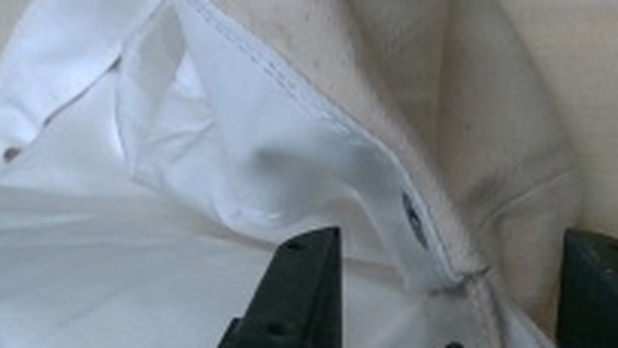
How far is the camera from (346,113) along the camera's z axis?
8.8 cm

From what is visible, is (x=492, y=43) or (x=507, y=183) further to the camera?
(x=492, y=43)

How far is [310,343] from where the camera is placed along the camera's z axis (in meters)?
0.072

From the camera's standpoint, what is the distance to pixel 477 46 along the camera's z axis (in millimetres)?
162

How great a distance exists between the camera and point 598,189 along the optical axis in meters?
0.154

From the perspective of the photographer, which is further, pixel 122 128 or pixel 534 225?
pixel 122 128

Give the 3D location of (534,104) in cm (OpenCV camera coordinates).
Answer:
(5.5, -1.7, 15.6)

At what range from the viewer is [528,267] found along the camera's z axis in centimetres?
13.4

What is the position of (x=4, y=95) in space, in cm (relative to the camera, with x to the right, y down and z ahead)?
(-10.3, -2.6, 24.4)

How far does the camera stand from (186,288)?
0.511ft

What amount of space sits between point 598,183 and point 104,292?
124mm

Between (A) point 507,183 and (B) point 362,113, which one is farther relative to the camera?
(A) point 507,183

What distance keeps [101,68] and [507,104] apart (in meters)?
0.137

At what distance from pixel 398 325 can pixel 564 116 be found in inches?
3.30

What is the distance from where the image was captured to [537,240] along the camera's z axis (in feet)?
0.454

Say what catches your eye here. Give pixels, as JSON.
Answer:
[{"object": "white cap", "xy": [213, 149]}]

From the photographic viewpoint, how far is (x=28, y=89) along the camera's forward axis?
239 mm

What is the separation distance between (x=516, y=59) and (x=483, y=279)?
9.9 centimetres
